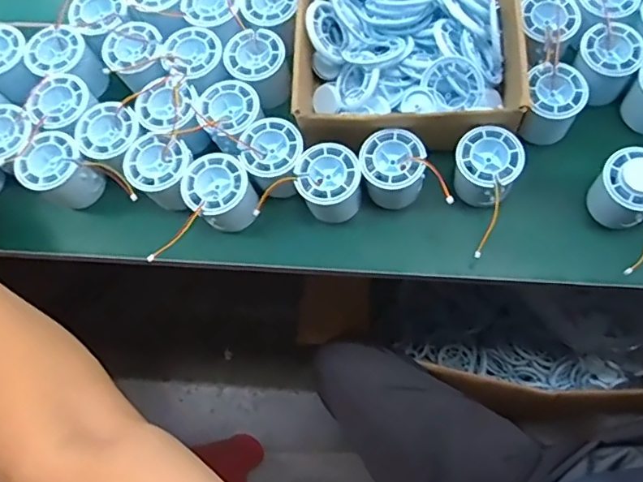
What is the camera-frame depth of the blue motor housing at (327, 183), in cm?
47.4
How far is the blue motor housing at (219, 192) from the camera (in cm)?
48.1
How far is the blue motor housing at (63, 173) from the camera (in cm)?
49.2
